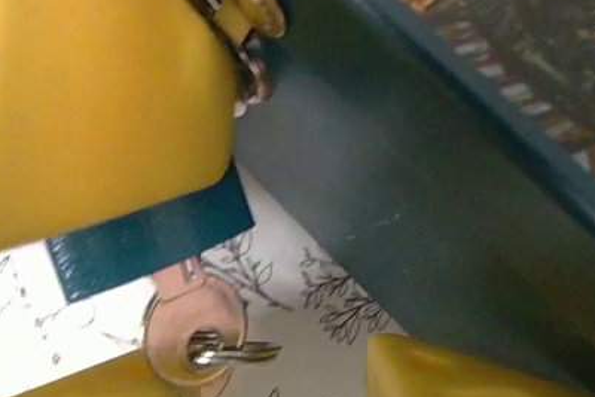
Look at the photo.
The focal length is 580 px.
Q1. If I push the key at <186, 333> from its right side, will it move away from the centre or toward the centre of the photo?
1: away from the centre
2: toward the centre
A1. 1: away from the centre

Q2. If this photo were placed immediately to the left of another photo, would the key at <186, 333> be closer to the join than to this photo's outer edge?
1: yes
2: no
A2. 2: no

